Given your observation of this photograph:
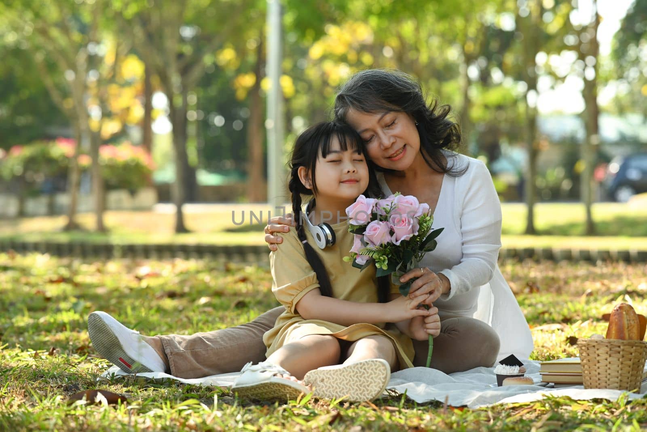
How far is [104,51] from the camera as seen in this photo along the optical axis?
17469mm

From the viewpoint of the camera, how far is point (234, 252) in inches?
369

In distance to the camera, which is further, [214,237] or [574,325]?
[214,237]

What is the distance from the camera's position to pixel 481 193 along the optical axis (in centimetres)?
349

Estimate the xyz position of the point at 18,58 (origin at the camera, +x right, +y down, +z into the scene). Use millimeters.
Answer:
(-8716, -4494, 21359)

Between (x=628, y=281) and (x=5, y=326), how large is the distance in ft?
15.2

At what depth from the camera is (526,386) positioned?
2881 mm

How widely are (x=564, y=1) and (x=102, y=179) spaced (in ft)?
27.3

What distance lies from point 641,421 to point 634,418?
0.12 feet

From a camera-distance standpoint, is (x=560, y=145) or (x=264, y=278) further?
(x=560, y=145)

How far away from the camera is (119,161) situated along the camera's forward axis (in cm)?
1780

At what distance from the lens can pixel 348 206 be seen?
3314 millimetres

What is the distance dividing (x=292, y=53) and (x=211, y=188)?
20.8 feet

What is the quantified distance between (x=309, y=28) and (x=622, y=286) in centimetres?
682

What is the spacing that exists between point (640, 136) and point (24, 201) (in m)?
27.4

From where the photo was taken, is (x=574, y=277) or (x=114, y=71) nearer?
(x=574, y=277)

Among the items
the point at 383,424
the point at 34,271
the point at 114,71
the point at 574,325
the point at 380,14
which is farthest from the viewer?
the point at 114,71

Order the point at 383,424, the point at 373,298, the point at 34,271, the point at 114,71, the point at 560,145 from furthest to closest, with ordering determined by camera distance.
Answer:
the point at 560,145
the point at 114,71
the point at 34,271
the point at 373,298
the point at 383,424

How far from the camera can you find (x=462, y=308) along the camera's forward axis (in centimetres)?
361

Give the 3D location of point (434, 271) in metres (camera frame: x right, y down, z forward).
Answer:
(0.53, 0.26, 3.58)

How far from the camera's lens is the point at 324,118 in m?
3.76

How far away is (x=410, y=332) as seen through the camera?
323 centimetres

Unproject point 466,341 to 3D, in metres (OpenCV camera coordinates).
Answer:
(0.65, 0.57, 3.38)
